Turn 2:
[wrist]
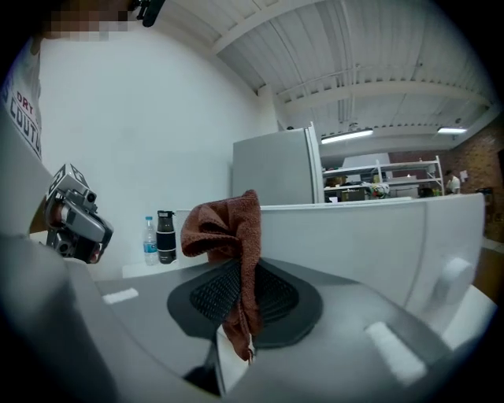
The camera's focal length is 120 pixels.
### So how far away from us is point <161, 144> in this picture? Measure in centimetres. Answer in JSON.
{"value_cm": 52.7}

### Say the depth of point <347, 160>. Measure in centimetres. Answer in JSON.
{"value_cm": 324.6}

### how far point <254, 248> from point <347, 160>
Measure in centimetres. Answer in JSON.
{"value_cm": 473.5}

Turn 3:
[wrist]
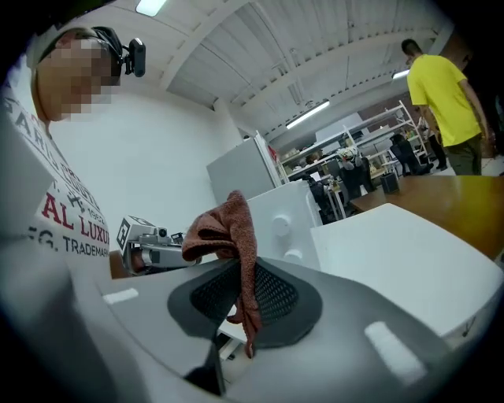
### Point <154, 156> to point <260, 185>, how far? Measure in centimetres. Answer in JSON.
{"value_cm": 89.3}

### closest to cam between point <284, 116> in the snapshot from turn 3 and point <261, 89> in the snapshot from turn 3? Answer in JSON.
{"value": "point <261, 89> in the snapshot from turn 3"}

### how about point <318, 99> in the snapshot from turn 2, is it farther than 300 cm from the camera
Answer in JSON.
{"value": false}

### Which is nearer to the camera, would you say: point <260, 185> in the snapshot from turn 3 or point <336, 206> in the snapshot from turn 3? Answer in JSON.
{"value": "point <260, 185> in the snapshot from turn 3"}

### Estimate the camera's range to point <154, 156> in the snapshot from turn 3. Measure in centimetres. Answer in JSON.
{"value_cm": 78.3}

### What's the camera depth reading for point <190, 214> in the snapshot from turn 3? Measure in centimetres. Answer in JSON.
{"value_cm": 89.9}

